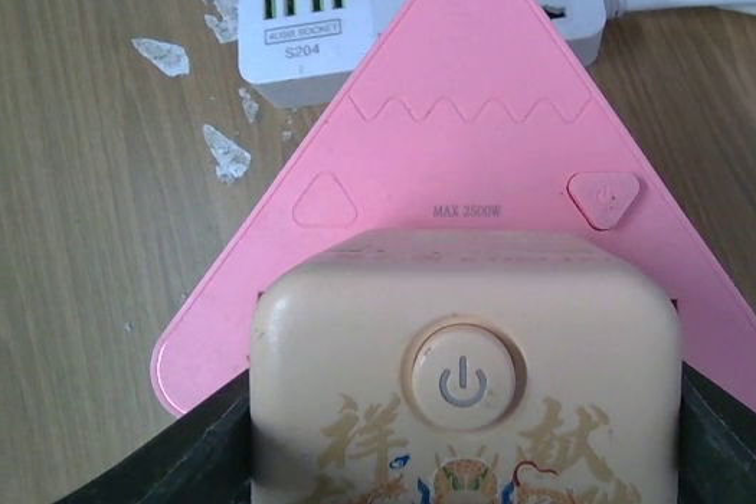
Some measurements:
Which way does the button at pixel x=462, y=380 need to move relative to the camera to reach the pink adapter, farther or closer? farther
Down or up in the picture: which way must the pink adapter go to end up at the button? down
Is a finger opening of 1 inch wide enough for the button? yep
